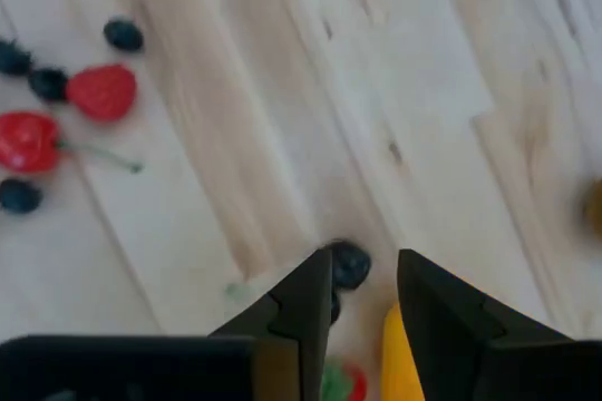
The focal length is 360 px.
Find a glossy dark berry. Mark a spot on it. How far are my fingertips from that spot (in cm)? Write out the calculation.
Where the fingertips would meet: pixel (367, 262), depth ≈ 10.9 cm
Glossy dark berry: pixel (17, 193), depth ≈ 14.6 cm
Ahead = object depth − fingertip depth = 14.6 − 10.9 = 3.7 cm
Right of the fingertips ≈ -14.0 cm
Down from the fingertips ≈ -2.2 cm
Total distance = √(ahead² + right² + down²) = √(3.7² + (-14.0)² + (-2.2)²) = 14.6 cm
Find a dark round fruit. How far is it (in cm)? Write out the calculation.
Position in the image: (47, 79)
Edges: (47, 68), (47, 100)
Size in the image = 100 − 68 = 32 px
Real size ≈ 1.3 cm
Distance = focal length × real size / size in the image = 360 × 1.3 / 32 = 14.6 cm
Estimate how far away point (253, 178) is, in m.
0.18
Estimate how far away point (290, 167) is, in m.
0.19
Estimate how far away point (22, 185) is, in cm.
14.8
